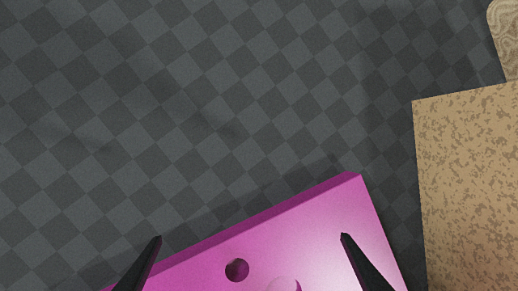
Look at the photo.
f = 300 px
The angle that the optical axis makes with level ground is 80°.
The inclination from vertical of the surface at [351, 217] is 90°.
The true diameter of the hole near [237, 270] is 1.4 cm.
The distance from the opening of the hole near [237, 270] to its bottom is 1.1 cm.
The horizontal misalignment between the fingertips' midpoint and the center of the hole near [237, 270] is 3.2 cm.
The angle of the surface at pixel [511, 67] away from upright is 0°.
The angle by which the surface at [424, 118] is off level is 90°.
